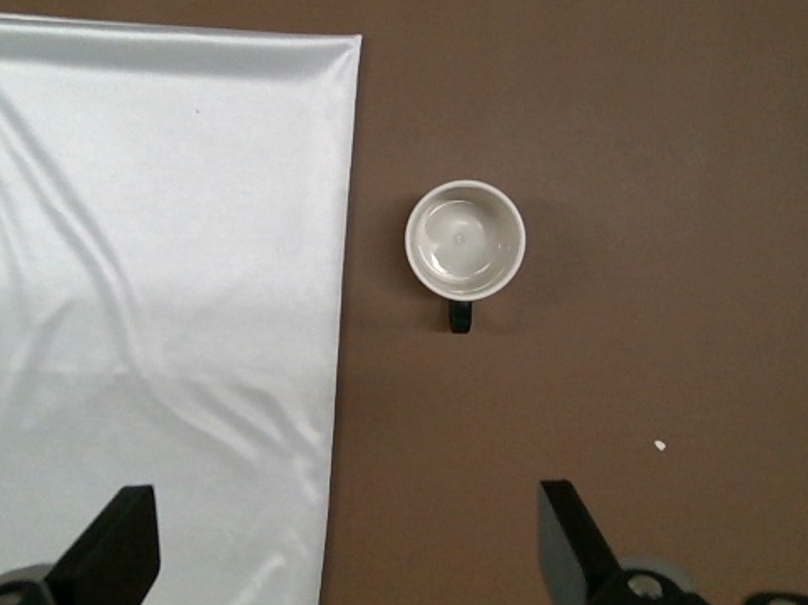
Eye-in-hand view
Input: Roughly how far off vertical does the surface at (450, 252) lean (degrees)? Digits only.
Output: 89
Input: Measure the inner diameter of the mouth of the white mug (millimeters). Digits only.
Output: 88
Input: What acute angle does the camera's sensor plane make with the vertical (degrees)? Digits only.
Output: 84
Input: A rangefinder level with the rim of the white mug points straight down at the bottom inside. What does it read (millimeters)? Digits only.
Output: 79
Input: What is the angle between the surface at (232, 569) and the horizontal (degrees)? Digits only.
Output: 1
